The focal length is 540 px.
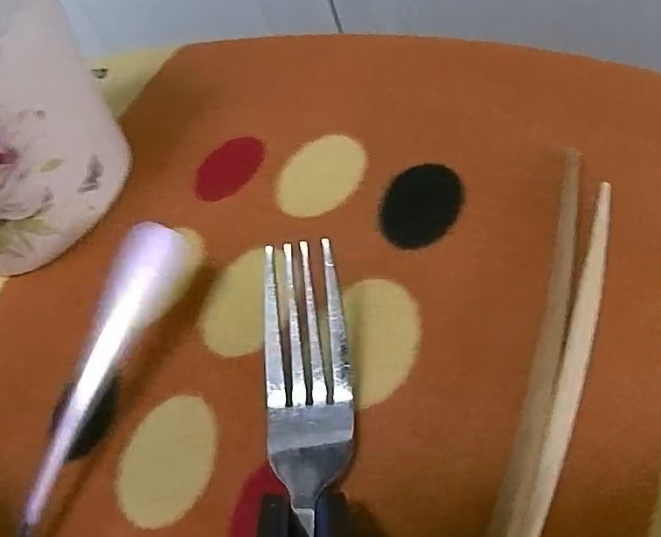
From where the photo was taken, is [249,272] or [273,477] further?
[249,272]

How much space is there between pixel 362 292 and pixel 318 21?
1.668 feet

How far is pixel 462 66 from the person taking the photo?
21.7cm

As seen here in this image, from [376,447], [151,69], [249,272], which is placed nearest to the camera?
[376,447]

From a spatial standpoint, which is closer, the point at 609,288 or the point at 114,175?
the point at 609,288

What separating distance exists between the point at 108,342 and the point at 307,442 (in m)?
0.08

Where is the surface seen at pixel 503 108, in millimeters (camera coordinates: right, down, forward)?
(66, -64, 195)

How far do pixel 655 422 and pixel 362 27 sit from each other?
0.54m

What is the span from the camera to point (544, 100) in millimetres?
193

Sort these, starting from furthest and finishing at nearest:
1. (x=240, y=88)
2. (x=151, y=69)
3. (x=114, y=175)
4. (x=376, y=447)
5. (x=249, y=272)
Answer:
(x=151, y=69) > (x=240, y=88) > (x=114, y=175) > (x=249, y=272) > (x=376, y=447)

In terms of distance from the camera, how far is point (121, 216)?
21.4cm

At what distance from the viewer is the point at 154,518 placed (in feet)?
0.43

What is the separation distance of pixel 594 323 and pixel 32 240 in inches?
8.06

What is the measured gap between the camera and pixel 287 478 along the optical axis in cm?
12.4

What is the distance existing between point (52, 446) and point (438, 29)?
52.5cm

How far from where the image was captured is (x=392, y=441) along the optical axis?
13.0 centimetres

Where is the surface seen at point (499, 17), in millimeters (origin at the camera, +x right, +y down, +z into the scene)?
(167, -255, 477)

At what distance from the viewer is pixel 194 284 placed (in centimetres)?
17.9

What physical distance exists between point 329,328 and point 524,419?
0.06 m

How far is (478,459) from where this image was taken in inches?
4.81

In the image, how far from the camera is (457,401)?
133mm

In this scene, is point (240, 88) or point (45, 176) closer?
point (45, 176)

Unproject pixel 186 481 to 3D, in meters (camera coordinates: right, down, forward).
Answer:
(-0.040, 0.058, 0.136)
